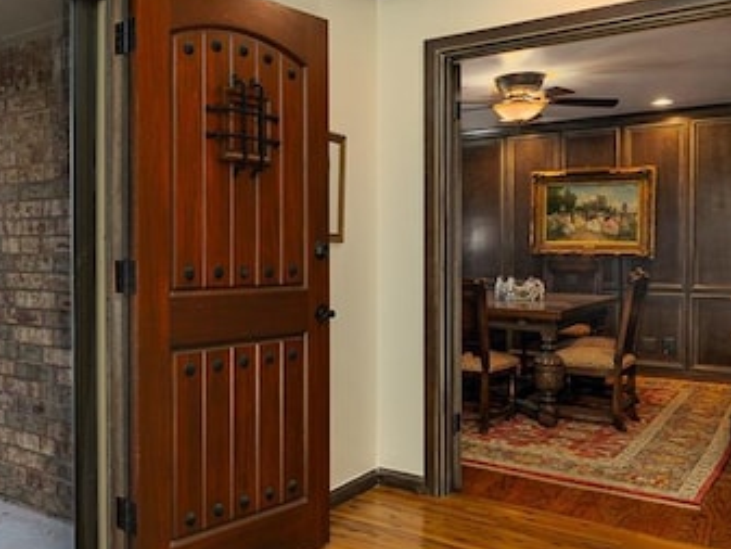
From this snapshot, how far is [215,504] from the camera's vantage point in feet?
8.24

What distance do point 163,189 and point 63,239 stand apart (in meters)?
0.40

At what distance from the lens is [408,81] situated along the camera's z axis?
3781mm

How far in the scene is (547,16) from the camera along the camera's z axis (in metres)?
3.42

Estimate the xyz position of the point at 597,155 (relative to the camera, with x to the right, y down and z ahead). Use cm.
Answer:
(218, -112, 758)

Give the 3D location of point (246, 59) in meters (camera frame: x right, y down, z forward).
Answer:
(-0.42, -0.75, 2.64)

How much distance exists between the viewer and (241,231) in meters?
2.62

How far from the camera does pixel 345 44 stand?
3.59 metres

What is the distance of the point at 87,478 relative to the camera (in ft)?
7.76

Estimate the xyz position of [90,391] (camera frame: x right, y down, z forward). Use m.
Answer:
(-0.91, 0.38, 2.37)

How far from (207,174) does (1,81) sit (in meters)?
0.76

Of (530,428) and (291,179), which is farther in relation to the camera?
(530,428)

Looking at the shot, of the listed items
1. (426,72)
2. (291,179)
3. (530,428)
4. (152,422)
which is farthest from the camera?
(530,428)

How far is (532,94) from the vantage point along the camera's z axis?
203 inches

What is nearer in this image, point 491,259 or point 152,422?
point 152,422

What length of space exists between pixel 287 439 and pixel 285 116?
1.21 m

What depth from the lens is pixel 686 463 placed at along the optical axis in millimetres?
4451

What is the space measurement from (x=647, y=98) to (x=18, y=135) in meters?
5.65

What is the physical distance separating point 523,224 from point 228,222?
5729 mm

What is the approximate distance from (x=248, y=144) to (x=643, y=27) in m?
1.74

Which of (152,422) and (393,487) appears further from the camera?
(393,487)

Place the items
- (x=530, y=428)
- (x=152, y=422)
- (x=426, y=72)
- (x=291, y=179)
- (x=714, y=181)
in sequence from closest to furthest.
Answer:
(x=152, y=422), (x=291, y=179), (x=426, y=72), (x=530, y=428), (x=714, y=181)

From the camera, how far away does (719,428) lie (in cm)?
531
